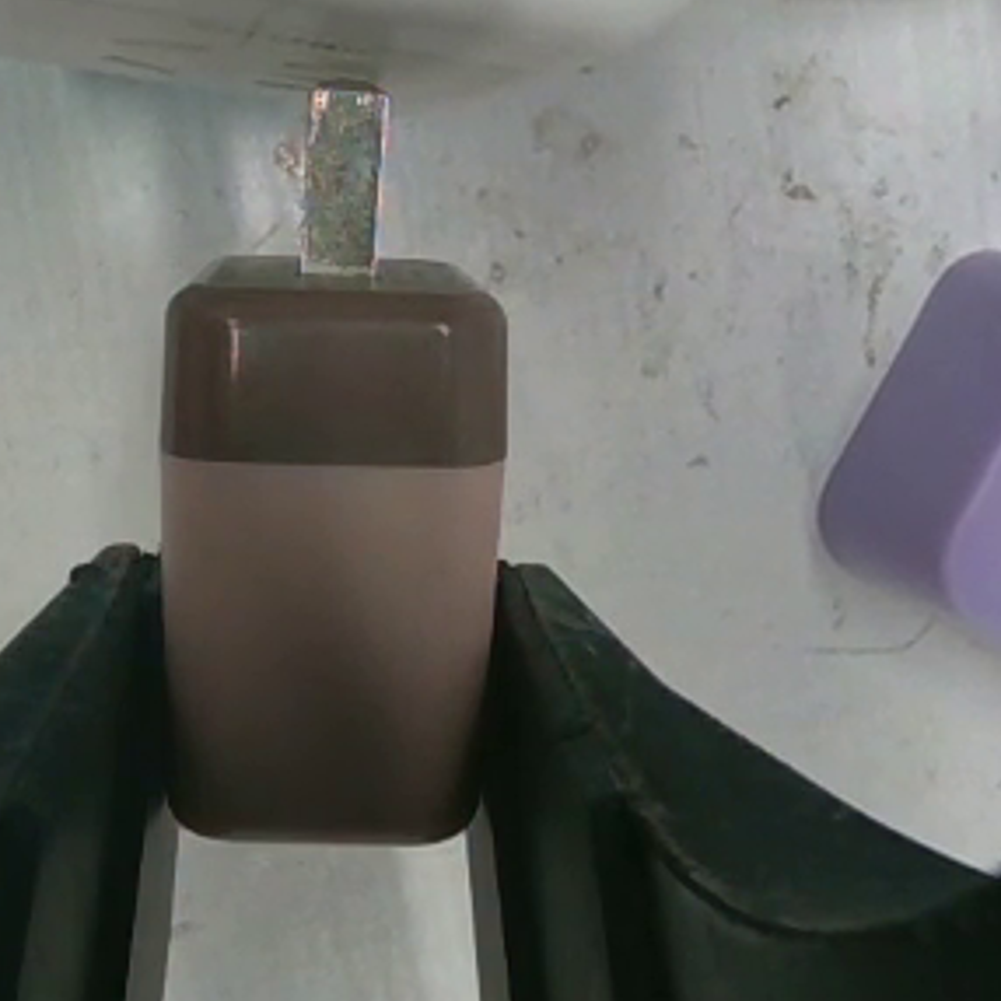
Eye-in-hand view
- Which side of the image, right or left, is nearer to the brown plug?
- Left
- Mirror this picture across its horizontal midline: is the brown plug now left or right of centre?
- Left
